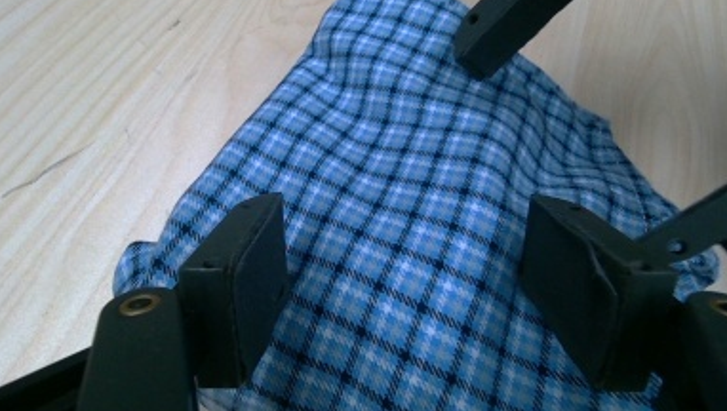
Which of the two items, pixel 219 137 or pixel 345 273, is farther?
pixel 219 137

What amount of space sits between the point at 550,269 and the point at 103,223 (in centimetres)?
15.1

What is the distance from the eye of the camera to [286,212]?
0.382ft

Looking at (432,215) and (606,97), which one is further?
(606,97)

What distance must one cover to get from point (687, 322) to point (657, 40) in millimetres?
232

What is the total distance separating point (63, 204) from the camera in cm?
15.4

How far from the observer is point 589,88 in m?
0.207

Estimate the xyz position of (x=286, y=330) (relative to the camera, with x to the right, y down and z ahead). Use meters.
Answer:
(-0.018, 0.029, 0.096)

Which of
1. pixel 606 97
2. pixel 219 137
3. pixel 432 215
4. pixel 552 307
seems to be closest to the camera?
pixel 552 307

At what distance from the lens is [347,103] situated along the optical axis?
0.509 feet

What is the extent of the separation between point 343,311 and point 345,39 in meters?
0.106

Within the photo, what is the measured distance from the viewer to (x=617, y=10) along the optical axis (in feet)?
0.785

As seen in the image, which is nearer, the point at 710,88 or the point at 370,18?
the point at 370,18

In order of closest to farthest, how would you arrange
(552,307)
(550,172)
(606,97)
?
(552,307) → (550,172) → (606,97)

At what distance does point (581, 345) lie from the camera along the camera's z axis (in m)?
0.078

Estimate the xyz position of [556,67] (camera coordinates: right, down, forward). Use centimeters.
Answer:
(10.1, -7.2, 21.2)

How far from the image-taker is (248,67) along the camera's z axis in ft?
0.632

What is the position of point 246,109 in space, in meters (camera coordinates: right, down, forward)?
(-0.051, -0.042, 0.181)

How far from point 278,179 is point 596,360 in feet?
0.298

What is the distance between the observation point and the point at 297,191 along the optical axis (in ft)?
0.398

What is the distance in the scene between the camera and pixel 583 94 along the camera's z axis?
8.07 inches

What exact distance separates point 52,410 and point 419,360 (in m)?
0.080

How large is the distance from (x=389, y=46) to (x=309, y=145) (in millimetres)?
50
